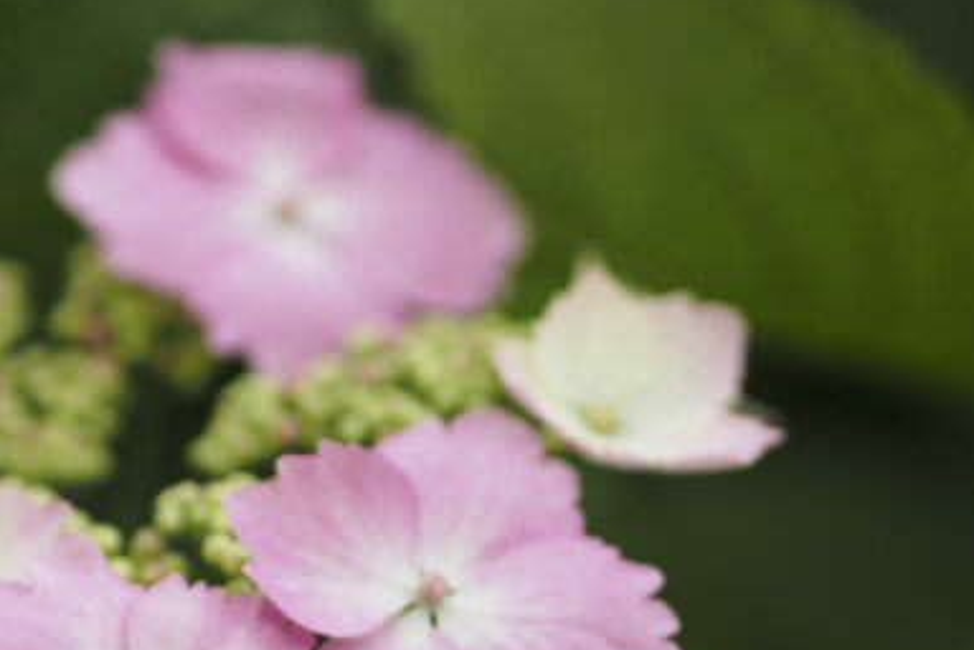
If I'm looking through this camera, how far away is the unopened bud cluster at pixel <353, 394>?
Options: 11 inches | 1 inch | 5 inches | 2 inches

11 inches

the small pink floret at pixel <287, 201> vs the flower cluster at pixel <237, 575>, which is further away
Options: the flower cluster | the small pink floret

the small pink floret

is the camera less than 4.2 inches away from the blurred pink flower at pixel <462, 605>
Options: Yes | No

No

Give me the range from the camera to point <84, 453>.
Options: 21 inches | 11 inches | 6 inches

11 inches

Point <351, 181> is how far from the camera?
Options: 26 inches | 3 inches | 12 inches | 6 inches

12 inches

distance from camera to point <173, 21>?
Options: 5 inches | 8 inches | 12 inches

12 inches

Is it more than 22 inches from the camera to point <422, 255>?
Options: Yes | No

No

